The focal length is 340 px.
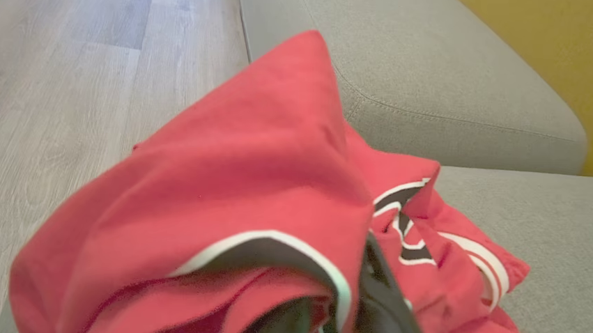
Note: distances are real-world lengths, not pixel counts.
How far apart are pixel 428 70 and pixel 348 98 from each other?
162 millimetres

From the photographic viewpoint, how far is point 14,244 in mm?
545

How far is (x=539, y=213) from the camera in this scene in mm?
322

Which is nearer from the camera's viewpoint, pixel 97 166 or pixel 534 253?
pixel 534 253

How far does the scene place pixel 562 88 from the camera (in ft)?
2.158

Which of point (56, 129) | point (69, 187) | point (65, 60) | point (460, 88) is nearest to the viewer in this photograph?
point (460, 88)

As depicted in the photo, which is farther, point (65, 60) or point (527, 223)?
point (65, 60)

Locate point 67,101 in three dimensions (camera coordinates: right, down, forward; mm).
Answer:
(-482, -137, 786)

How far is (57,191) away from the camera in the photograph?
62.6cm

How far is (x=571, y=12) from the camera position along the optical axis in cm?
66.6

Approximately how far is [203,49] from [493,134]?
2.845 ft

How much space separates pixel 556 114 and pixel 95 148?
0.854 meters

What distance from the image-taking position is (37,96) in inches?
30.51

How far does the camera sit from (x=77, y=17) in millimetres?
1022

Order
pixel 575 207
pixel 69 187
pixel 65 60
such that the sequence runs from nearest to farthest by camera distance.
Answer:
pixel 575 207 < pixel 69 187 < pixel 65 60

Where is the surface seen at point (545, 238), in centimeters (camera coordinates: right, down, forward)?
(22.6, 6.6, 29.2)

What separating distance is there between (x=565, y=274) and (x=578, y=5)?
0.666 meters

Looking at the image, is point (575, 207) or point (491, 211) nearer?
point (491, 211)

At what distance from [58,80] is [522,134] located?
36.98 inches

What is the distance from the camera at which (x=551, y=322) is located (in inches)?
8.70

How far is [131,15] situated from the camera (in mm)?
1108

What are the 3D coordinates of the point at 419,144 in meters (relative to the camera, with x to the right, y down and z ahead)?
(0.163, -0.029, 0.450)

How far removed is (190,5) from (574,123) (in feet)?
3.924
